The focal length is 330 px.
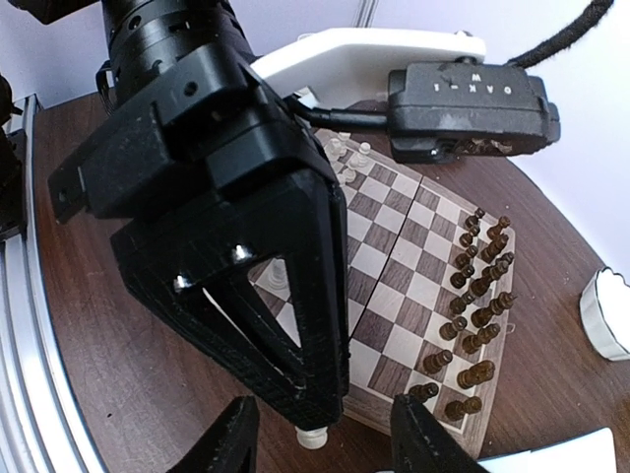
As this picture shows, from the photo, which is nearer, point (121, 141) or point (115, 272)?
point (121, 141)

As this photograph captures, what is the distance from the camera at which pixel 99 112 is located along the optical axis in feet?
1.27

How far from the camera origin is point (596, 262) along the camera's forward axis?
0.44m

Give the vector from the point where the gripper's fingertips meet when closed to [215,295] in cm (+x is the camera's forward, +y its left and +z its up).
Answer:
(2.9, 4.1, 3.2)

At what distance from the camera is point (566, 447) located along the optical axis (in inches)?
8.03

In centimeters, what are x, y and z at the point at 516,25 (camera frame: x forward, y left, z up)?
(44.7, -35.3, 37.6)

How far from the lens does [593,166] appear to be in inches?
17.10

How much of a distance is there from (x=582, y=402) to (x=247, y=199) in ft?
1.43

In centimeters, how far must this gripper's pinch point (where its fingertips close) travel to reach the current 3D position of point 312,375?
1.4

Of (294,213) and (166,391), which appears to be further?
(166,391)

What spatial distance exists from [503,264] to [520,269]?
5.40 inches

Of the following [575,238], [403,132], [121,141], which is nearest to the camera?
[121,141]

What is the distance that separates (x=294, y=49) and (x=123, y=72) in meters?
0.06

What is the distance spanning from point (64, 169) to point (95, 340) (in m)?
0.22

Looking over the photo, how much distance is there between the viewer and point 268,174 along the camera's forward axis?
0.239 ft

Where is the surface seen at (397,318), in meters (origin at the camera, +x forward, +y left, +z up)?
(0.272, -0.065, -0.071)

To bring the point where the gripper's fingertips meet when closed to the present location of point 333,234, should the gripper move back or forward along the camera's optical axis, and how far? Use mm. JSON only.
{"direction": "forward", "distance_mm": 20}

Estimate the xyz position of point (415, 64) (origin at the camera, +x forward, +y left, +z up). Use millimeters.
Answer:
(80, -26, 46)

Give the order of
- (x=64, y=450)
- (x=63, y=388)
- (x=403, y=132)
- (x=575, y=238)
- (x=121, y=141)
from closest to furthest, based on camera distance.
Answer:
1. (x=121, y=141)
2. (x=403, y=132)
3. (x=64, y=450)
4. (x=63, y=388)
5. (x=575, y=238)

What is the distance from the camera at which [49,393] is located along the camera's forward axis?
0.18m

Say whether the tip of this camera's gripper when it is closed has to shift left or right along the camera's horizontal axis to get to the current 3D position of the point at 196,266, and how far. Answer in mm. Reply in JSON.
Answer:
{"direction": "left", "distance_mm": 34}

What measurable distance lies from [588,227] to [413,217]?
1.346 ft

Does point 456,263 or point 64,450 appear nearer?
point 64,450

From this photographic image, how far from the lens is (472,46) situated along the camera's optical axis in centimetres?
7.6

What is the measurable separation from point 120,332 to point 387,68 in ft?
0.88

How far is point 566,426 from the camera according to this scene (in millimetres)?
255

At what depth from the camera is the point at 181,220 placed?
8.0 cm
